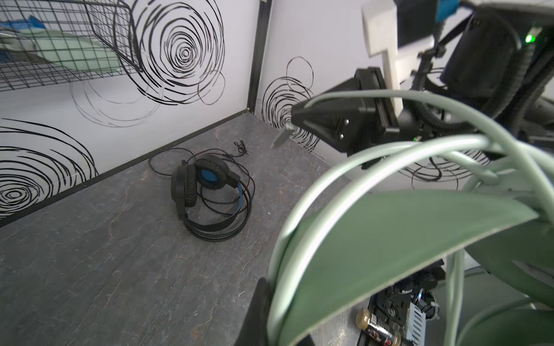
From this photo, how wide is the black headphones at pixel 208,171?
177mm.

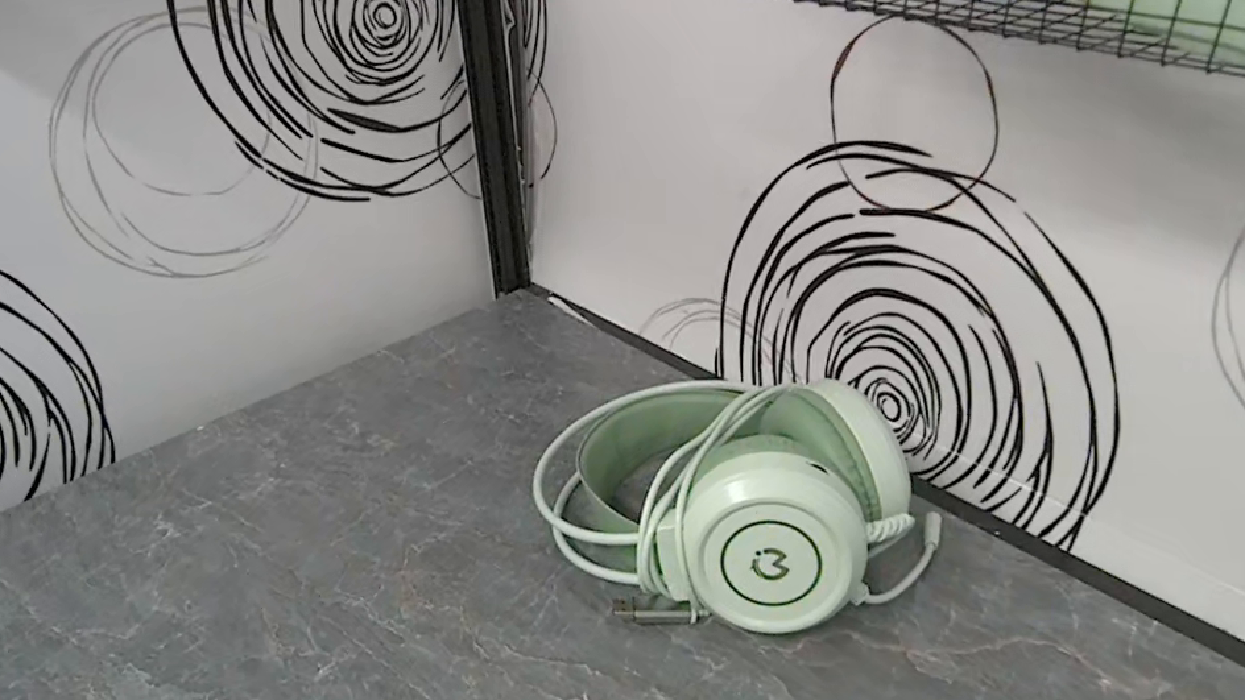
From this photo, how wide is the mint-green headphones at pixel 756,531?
137mm.

